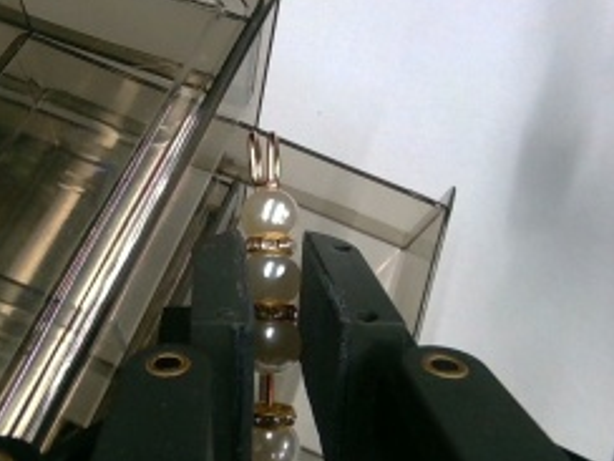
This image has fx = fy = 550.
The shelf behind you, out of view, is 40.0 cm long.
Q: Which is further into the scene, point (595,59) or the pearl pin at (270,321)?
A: point (595,59)
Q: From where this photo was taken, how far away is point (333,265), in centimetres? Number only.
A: 9.4
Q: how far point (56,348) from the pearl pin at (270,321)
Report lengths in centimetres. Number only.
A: 3.6
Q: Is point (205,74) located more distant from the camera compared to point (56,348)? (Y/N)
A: Y
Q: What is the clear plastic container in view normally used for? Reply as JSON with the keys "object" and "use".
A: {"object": "clear plastic container", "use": "storing and organizing small items"}
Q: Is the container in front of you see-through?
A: Yes, it is.
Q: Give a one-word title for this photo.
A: Pearls
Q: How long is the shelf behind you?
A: The shelf behind me is 40.0 cm long.
